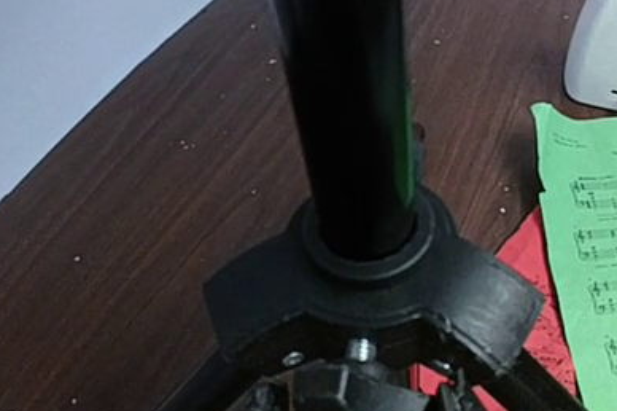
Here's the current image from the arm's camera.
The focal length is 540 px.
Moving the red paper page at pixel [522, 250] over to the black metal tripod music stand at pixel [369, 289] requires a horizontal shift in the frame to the left.
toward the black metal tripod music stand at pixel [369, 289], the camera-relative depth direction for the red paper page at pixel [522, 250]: closer
